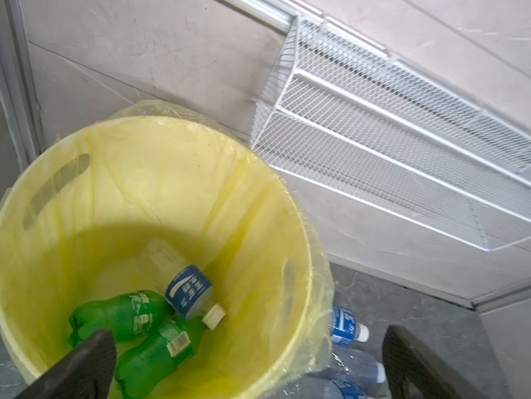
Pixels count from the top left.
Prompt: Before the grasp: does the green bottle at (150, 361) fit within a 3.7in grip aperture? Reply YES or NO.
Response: YES.

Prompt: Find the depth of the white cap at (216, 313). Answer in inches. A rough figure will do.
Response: 15in.

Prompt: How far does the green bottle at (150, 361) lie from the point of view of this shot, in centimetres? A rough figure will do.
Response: 35cm.

